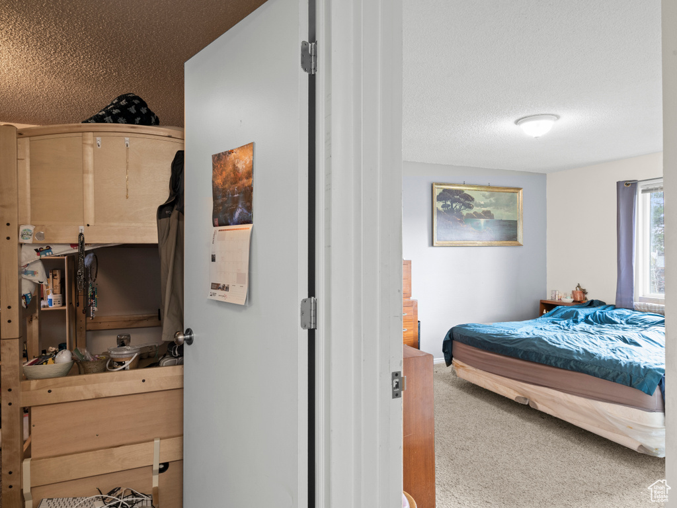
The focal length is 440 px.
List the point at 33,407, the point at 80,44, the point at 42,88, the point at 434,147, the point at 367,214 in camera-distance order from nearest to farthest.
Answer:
the point at 367,214, the point at 33,407, the point at 80,44, the point at 42,88, the point at 434,147

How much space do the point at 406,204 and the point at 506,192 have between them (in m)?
1.45

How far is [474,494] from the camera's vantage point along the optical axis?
7.67 ft

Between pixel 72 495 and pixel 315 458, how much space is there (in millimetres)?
1321

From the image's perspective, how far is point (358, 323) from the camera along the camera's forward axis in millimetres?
1129

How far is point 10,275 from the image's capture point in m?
1.81

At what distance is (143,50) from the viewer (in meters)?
2.34

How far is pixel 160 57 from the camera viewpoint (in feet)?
7.95

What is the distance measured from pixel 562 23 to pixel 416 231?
3.13 m

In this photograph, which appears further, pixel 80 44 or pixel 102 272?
pixel 102 272

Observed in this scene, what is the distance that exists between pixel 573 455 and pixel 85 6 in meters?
3.61

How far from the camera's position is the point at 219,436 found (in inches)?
63.1

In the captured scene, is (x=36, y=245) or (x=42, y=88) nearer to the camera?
(x=36, y=245)

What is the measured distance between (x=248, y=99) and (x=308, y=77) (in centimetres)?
33

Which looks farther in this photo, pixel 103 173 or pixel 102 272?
pixel 102 272

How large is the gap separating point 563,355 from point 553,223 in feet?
10.4

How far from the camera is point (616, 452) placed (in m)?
2.84

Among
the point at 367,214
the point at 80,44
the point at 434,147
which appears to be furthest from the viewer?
the point at 434,147

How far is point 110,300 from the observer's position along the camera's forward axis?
3.05 m

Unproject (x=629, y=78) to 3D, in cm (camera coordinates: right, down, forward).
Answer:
(177, -107, 268)

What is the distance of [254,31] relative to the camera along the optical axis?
55.6 inches

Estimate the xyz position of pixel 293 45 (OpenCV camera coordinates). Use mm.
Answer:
(-123, -572, 1207)

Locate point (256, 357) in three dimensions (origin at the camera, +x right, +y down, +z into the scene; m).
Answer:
(-0.26, 0.33, 1.38)
